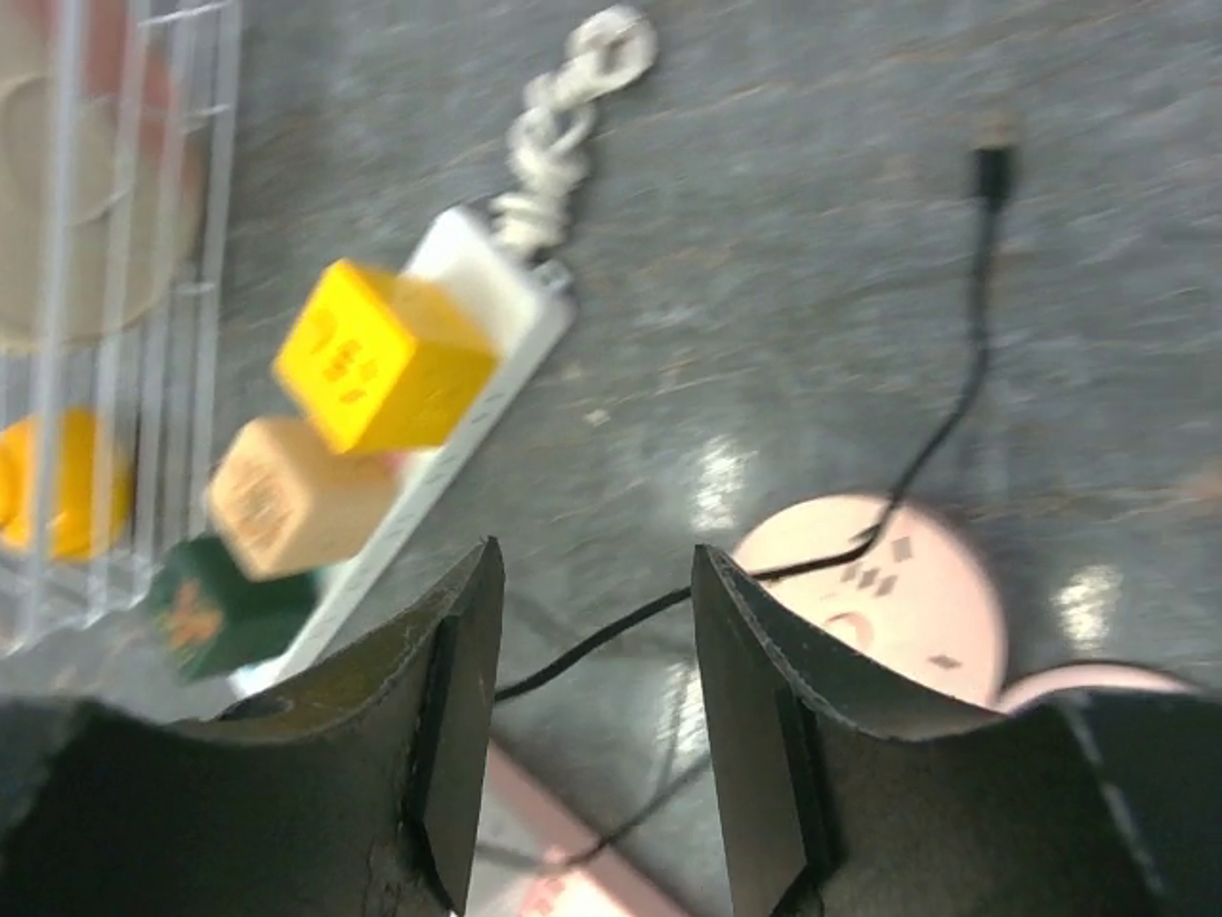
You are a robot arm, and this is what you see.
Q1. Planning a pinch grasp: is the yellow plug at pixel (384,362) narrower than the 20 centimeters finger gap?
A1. yes

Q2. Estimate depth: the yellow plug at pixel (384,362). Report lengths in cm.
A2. About 29 centimeters from the camera.

